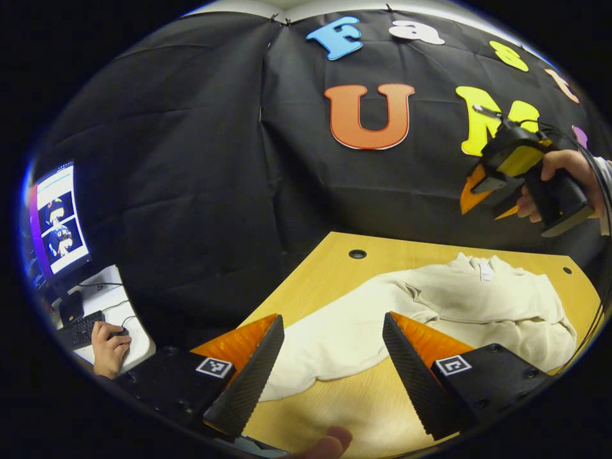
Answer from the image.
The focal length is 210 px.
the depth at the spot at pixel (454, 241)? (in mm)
Somewhere near 541 mm.
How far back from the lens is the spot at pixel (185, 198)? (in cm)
Its depth is about 62.7 cm.
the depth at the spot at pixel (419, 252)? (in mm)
548 mm from the camera.
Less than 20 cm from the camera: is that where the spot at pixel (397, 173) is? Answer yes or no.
No.
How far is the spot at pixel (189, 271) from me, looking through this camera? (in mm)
Roughly 712 mm.
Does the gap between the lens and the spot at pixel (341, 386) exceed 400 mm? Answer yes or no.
No.
